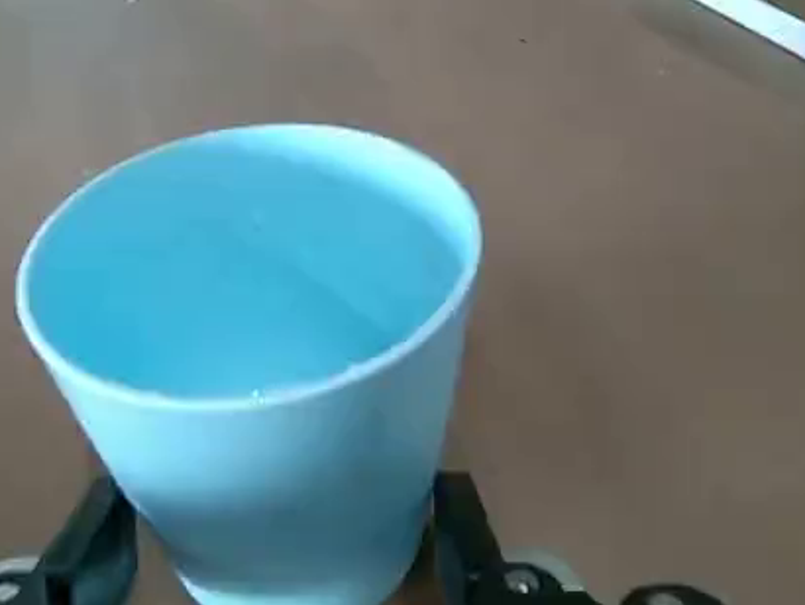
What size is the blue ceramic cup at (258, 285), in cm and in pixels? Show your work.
Real size ~ 9.4 cm
Endpoints: (172, 144), (417, 543)
Size in the image = sqrt((417 - 172)**2 + (543 - 144)**2) = 468 px
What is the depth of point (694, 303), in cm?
22.5
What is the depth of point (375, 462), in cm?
12.0
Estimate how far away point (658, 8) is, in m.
0.406
